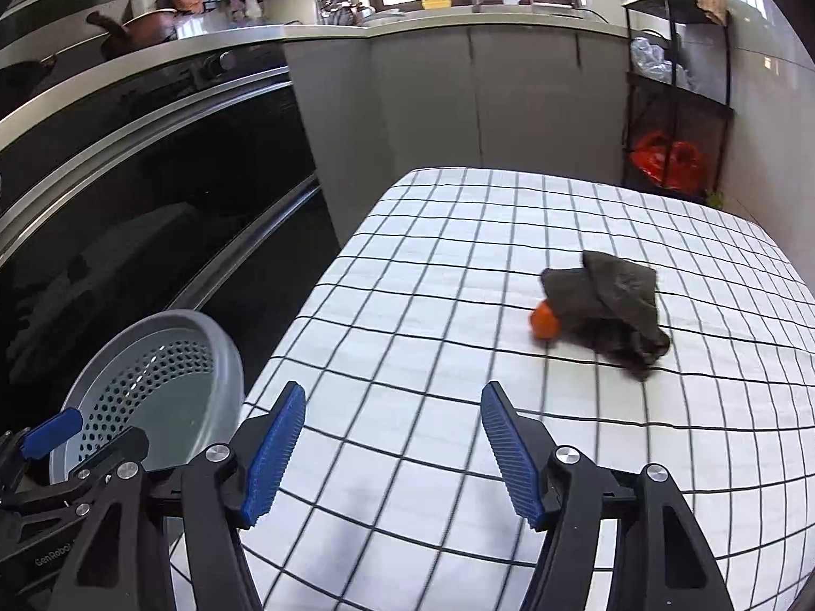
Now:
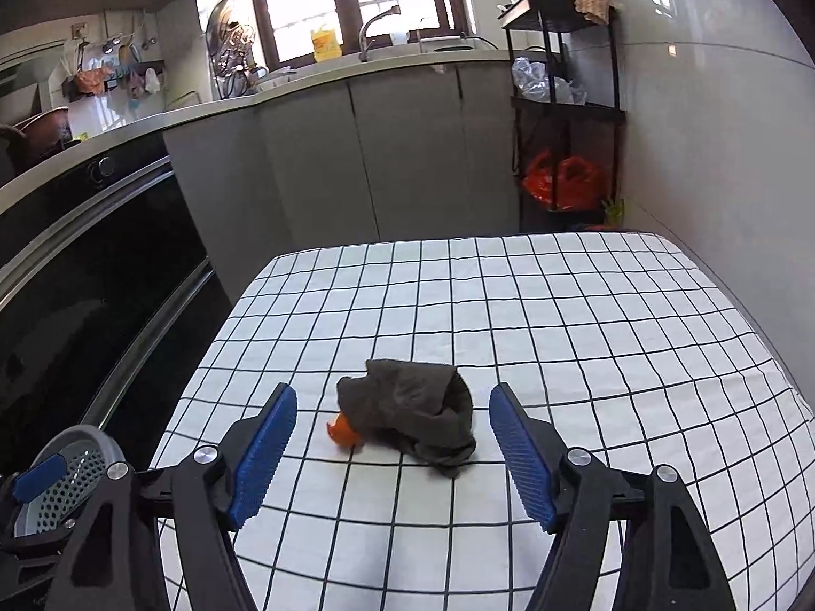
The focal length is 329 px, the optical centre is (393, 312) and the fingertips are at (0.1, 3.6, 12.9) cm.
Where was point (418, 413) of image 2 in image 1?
[640, 301]
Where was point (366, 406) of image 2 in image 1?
[573, 298]
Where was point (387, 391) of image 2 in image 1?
[604, 282]
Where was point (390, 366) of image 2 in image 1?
[606, 259]
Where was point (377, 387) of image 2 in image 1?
[588, 280]
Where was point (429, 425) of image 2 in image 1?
[646, 314]
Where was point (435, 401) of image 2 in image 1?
[649, 293]
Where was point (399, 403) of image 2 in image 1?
[623, 290]
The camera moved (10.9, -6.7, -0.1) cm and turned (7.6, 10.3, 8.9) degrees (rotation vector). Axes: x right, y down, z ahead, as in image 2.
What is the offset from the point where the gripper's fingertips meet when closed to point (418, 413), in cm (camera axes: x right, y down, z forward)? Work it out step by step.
In image 1: (640, 301)
Lens distortion: too large to triangulate
Depth: about 19.4 cm
Right of the camera: about 1.5 cm
Down from the camera: about 6.2 cm
From the fingertips = (right, down, depth) - fingertips = (1.5, 6.2, 19.4) - (0.1, 3.6, 12.9) = (1.4, 2.6, 6.5) cm
Would the fingertips close on that exact spot? no
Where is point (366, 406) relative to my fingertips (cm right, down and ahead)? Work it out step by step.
In image 1: (573, 298)
Lens distortion: too large to triangulate
Depth: about 21.8 cm
Right of the camera: about -1.8 cm
Down from the camera: about 6.4 cm
From the fingertips = (right, down, depth) - fingertips = (-1.8, 6.4, 21.8) - (0.1, 3.6, 12.9) = (-1.9, 2.8, 8.9) cm
Would the fingertips close on that exact spot? no
